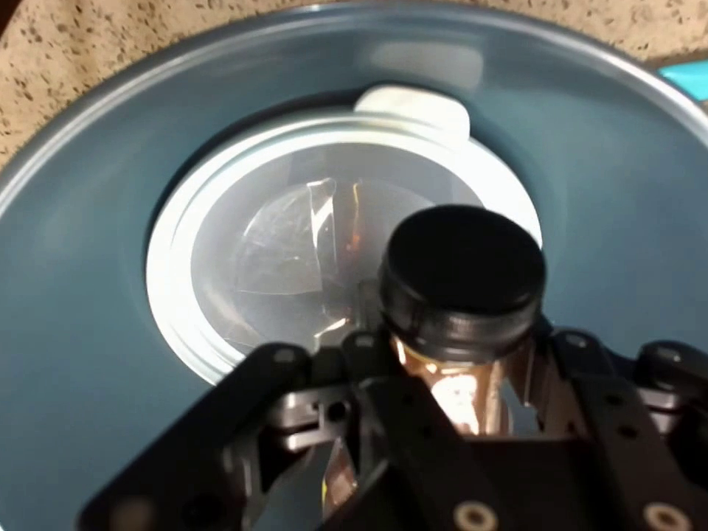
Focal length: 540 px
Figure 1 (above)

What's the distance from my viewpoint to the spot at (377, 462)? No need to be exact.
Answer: 9 centimeters.
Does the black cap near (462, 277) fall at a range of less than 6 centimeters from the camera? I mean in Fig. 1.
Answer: Nope.
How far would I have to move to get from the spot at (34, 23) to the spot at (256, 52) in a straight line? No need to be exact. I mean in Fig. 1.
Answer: 16 centimeters.
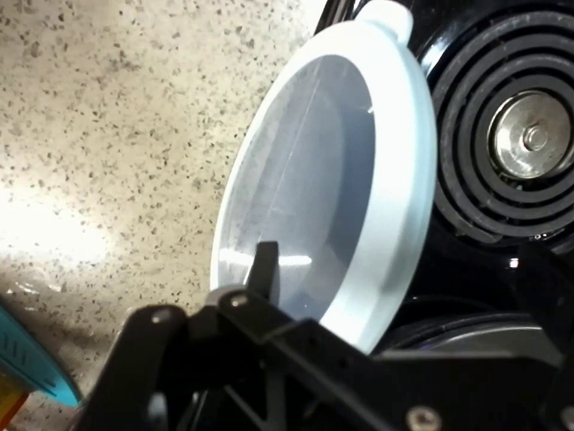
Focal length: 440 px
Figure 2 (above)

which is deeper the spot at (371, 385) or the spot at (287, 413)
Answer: The spot at (287, 413).
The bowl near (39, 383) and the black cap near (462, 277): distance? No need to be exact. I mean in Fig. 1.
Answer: 16 centimeters.
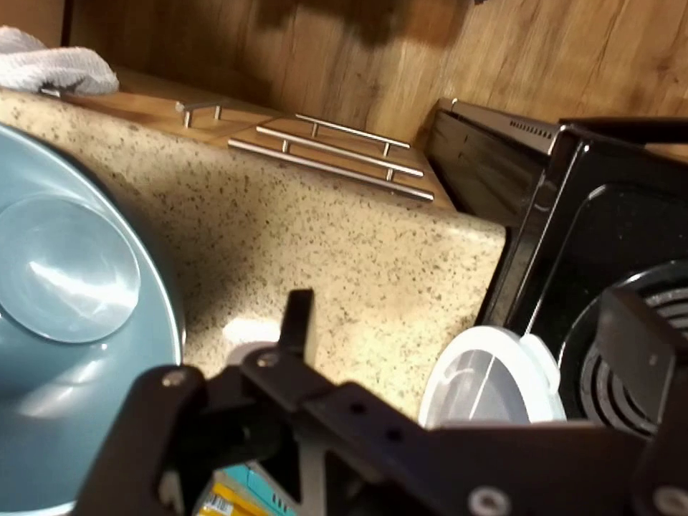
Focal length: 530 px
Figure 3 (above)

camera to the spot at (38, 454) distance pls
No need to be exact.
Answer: 43 centimeters.
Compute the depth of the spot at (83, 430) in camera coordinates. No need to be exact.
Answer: 43 centimeters.
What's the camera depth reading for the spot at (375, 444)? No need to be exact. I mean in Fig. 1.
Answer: 9 centimeters.
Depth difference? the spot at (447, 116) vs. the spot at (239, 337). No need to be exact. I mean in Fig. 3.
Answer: 55 centimeters.
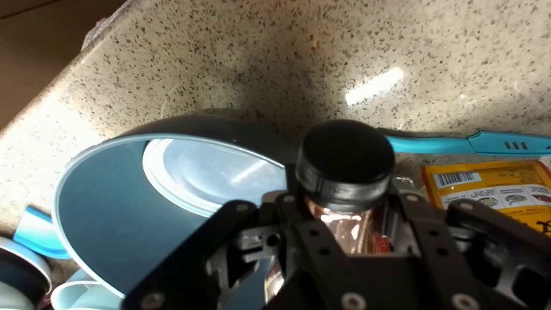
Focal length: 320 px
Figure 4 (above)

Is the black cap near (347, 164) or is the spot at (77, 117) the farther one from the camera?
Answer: The spot at (77, 117).
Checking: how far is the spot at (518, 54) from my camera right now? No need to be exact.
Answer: 27 centimeters.
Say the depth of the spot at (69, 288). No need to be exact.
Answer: 45 centimeters.
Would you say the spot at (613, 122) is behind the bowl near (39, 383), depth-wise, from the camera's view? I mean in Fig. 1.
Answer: Nope.
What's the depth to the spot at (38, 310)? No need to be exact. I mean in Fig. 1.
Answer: 19 centimeters.
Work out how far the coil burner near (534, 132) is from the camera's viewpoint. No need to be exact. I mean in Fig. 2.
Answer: 27 centimeters.
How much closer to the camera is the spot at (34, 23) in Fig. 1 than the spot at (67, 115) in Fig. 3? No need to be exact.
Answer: 19 centimeters.
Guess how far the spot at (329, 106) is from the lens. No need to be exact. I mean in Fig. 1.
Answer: 21 centimeters.
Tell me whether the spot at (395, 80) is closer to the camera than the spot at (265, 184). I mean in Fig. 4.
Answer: Yep.
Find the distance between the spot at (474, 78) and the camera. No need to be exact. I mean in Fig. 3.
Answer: 124 centimeters.
